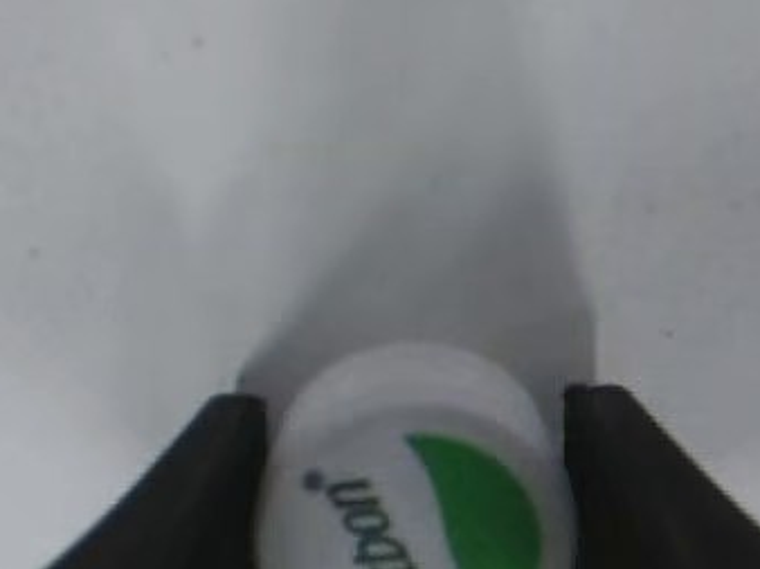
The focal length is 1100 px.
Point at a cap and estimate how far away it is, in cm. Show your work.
Pixel: (414, 509)
Edges: (259, 515), (570, 515)
Span in pixels = 570 - 259 = 311 px
Physical span ≈ 3.0 cm
Depth = focal length * physical span / span in pixels = 1100 * 3.0 / 311 = 10.6 cm
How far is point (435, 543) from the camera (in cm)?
10.5
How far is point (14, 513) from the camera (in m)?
0.118
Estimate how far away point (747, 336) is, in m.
0.114
